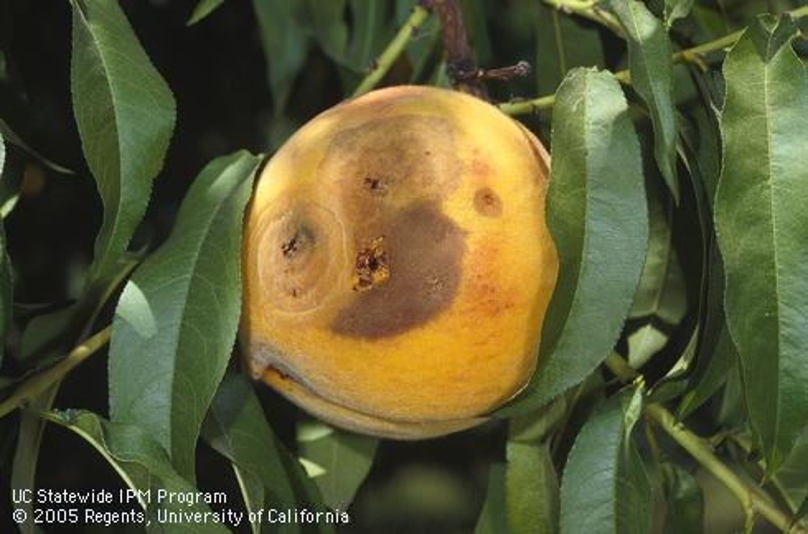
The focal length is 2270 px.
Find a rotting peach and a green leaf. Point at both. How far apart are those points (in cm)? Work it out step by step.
Rotting peach: at (398, 264), depth ≈ 47.7 cm
Green leaf: at (589, 231), depth ≈ 45.7 cm
Offset across the image ≈ 3.9 cm
Depth offset = 47.7 − 45.7 = 2.0 cm
Straight-line distance = √(offset across the image² + depth offset²) = √(3.9² + 2.0²) = 4.4 cm
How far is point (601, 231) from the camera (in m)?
0.457
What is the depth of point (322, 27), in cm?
64.6
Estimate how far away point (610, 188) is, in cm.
46.0
